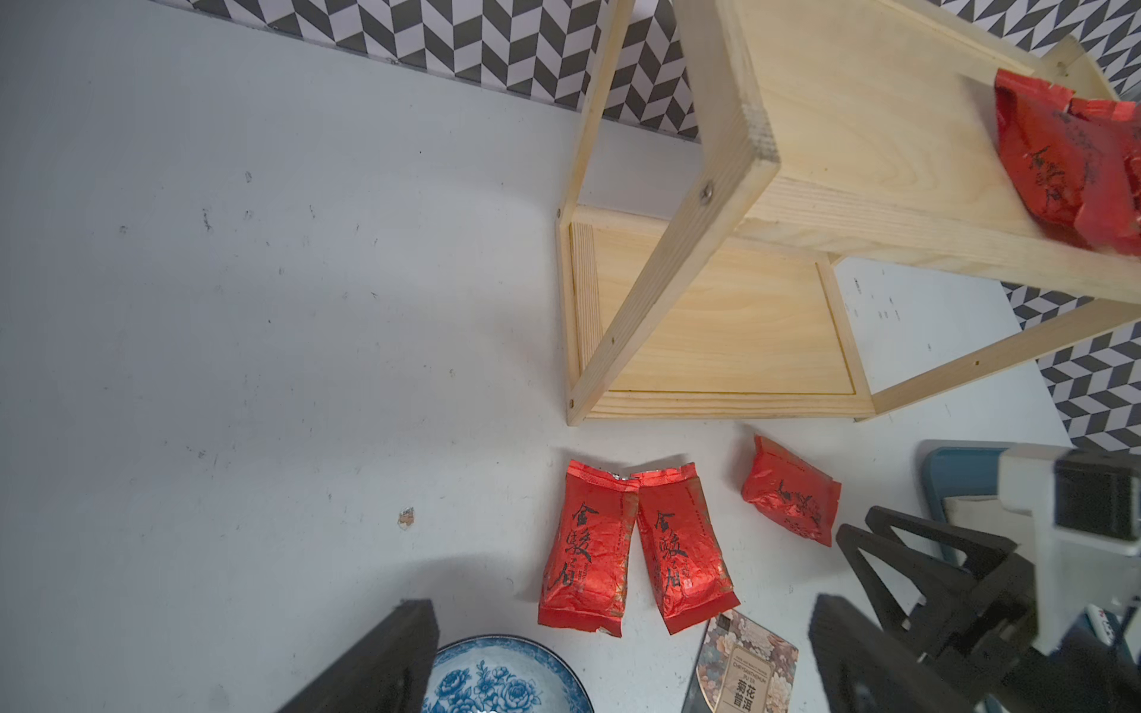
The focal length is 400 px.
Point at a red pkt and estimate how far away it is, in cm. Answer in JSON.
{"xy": [584, 575], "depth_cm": 25.5}
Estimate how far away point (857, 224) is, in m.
0.14
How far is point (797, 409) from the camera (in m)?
0.36
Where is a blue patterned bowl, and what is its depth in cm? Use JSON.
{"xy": [501, 674], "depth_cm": 23.2}
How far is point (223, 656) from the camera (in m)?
0.21
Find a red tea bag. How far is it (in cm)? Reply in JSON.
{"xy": [790, 491], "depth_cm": 32.1}
